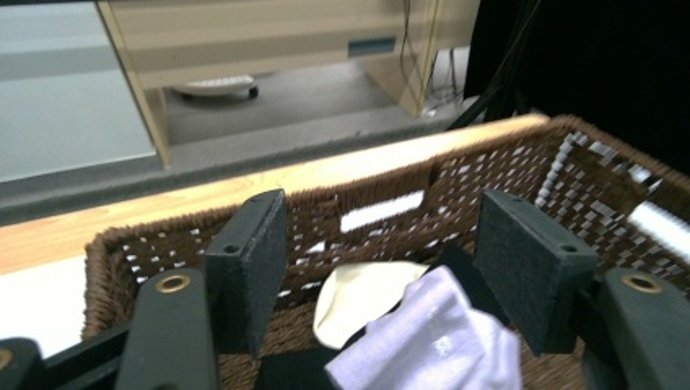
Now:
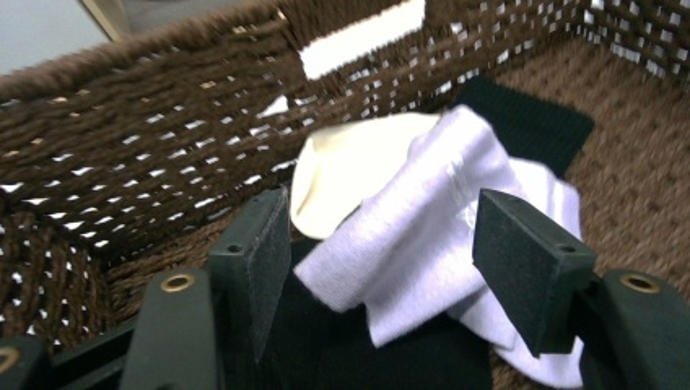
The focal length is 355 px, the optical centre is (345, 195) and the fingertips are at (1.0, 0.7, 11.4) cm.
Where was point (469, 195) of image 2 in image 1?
[441, 332]
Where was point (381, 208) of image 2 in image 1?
[386, 332]
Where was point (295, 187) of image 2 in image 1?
[319, 305]
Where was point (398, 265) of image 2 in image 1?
[391, 373]
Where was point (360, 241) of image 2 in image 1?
[371, 352]
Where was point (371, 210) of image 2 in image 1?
[380, 332]
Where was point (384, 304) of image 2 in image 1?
out of view
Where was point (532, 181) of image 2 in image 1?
[483, 329]
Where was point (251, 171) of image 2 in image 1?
[286, 287]
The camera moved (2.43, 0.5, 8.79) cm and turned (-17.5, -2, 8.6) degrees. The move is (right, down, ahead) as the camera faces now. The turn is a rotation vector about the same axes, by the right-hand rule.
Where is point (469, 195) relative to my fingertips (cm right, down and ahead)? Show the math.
Match in image 1: (441, 332)
Lens distortion: small
Without the rotation = (441, 332) rotated by (17.5, 2, -8.6) degrees = (459, 203)
Disparity in x = 459 - 469 = -10 px
Pixels from centre = 459 - 345 = 114 px
Depth = (focal length · move right - pixels from centre · move ahead) / disparity = (355 · 2.43 - 114 · 8.79) / (-10) = (862.65 - 1002.06) / (-10) = -139.41 / (-10) = 13.9 cm
Right of the camera = (x - centre x) · depth / focal length = (469 - 345) · 13.9 / 355 = 4.9 cm
Down from the camera = (y - centre y) · depth / focal length = (195 - 195) · 13.9 / 355 = 0.0 cm
Offset = (right, down, depth) - fingertips = (4.9, 0.0, 13.9) - (1.0, 0.7, 11.4) = (3.9, -0.7, 2.5) cm
Would the fingertips close on that exact spot? no
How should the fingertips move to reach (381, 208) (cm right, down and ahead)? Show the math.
Match in image 1: (386, 332)
Lens distortion: small
Without the rotation = (386, 332) rotated by (17.5, 2, -8.6) degrees = (407, 210)
Disparity in x = 407 - 381 = 26 px
Pixels from centre = 407 - 345 = 62 px
Depth = (focal length · move right - pixels from centre · move ahead) / disparity = (355 · 2.43 - 62 · 8.79) / 26 = (862.65 - 544.98) / 26 = 317.67 / 26 = 12.2 cm
Right of the camera = (x - centre x) · depth / focal length = (381 - 345) · 12.2 / 355 = 1.2 cm
Down from the camera = (y - centre y) · depth / focal length = (208 - 195) · 12.2 / 355 = 0.4 cm
Offset = (right, down, depth) - fingertips = (1.2, 0.4, 12.2) - (1.0, 0.7, 11.4) = (0.2, -0.3, 0.8) cm
Would the fingertips close on that exact spot? maybe
